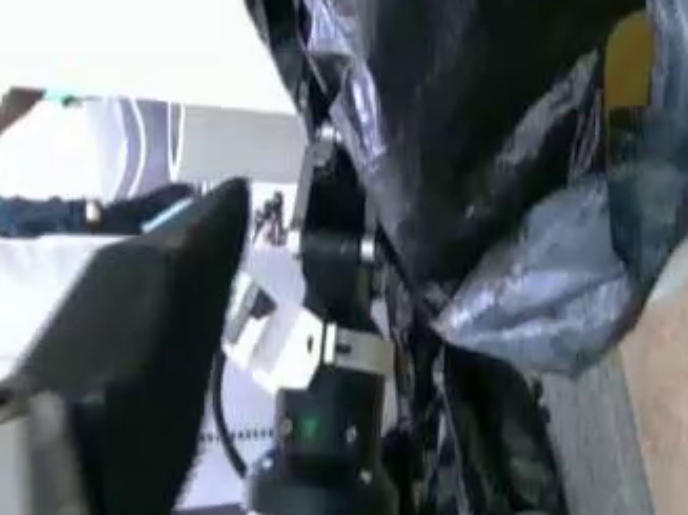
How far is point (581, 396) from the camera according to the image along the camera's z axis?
877 millimetres

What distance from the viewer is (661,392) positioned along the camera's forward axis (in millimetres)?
747

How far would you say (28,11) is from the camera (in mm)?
631

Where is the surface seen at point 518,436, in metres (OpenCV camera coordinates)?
(0.244, 0.186, 0.937)

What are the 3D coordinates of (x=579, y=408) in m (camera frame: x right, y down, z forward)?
(0.314, 0.150, 0.885)

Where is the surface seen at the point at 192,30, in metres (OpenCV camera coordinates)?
(-0.147, -0.168, 0.676)

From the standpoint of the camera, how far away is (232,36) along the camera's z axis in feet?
2.262

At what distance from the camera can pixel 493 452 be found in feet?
3.035

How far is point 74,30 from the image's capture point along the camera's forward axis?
2.153 ft

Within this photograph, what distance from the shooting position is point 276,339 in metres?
0.312

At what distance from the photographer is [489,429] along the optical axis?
0.945 metres

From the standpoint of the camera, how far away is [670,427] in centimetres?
73.1
